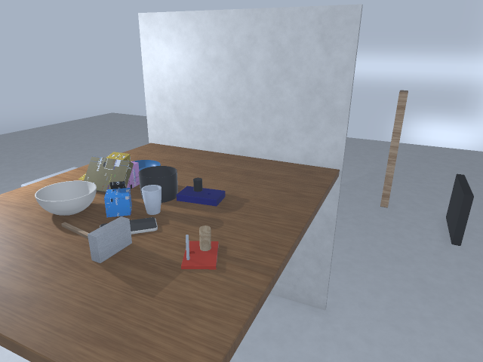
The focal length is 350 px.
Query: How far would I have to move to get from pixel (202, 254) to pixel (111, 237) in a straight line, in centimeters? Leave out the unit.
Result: 20.8
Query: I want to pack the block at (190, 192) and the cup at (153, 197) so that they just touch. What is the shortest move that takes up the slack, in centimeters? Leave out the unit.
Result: 7.5
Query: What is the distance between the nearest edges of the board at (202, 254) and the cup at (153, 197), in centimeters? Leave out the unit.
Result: 19.5
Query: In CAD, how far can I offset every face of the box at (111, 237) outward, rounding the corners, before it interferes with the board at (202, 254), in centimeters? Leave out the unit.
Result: 13.6
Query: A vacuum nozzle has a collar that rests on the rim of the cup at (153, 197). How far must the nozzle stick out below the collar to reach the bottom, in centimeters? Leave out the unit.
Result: 6.7
